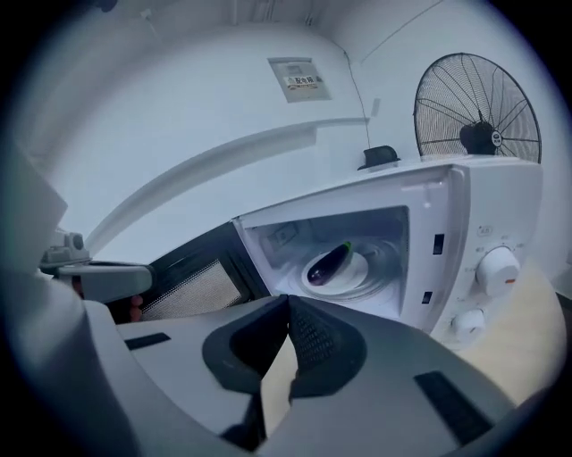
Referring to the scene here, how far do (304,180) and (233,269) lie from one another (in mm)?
1034

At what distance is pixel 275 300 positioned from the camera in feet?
0.321

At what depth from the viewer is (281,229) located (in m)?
0.413

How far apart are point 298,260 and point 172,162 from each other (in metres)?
1.074

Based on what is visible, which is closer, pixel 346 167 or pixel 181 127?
pixel 181 127

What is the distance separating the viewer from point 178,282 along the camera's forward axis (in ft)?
0.666

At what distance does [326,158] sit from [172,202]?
1.368m

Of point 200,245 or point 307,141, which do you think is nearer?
point 200,245

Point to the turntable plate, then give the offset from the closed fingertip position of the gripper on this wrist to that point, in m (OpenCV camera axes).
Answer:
(359, 269), offset (0.170, 0.038, 0.174)

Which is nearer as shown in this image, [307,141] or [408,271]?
[408,271]

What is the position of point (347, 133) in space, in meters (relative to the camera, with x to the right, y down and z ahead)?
(0.563, -0.916, 1.064)

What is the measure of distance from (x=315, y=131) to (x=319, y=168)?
33.6 centimetres

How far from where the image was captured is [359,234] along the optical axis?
16.14 inches

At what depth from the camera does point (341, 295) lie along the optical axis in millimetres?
241

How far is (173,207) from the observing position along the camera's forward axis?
89.7 centimetres

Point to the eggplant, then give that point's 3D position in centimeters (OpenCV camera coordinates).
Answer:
(330,265), at (9.2, 7.9, 28.1)

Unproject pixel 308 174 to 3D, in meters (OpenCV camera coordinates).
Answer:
(0.184, -0.490, 1.144)

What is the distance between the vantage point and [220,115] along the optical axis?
2.445ft

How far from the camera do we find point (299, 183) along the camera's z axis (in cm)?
113.8
